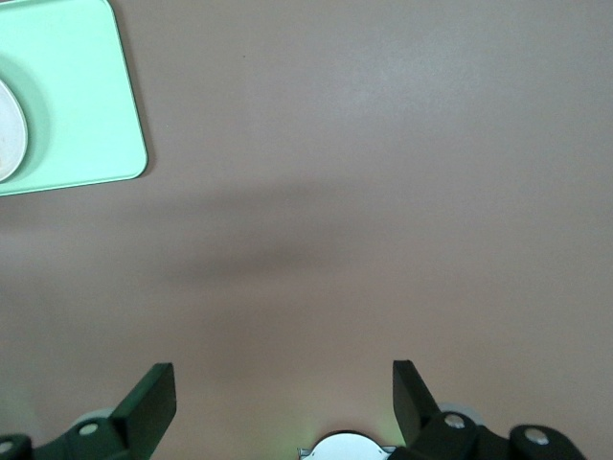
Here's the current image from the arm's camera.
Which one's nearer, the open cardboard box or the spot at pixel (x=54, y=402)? This photo doesn't show any open cardboard box.
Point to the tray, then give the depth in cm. (x=67, y=97), 55.3 centimetres
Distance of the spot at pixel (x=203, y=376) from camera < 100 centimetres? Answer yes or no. yes
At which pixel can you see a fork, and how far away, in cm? No fork in view, so I can't say.
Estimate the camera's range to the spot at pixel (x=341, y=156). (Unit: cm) Roughly 54.7 centimetres from the viewpoint.
